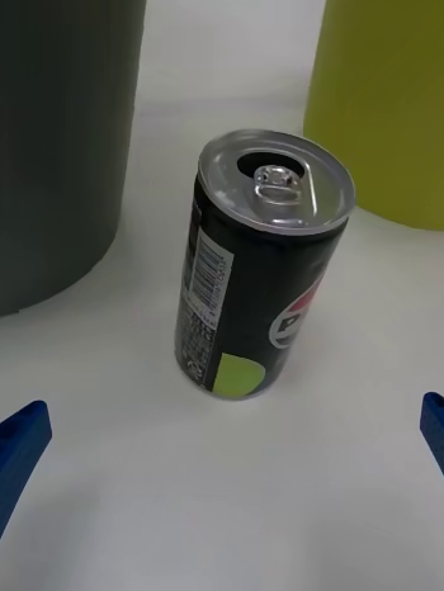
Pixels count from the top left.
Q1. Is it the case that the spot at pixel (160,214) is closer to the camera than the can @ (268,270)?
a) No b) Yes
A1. a

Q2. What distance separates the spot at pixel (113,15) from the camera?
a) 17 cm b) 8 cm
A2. a

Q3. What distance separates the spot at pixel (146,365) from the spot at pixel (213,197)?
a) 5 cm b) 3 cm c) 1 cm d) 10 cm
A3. d

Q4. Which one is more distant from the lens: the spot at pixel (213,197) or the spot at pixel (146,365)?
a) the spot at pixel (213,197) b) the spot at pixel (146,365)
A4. b

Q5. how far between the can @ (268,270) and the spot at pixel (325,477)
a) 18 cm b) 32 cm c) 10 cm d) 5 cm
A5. c

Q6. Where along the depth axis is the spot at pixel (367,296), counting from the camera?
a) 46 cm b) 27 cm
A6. b

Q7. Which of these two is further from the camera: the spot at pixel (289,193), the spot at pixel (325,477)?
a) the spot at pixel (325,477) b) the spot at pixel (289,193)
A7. a

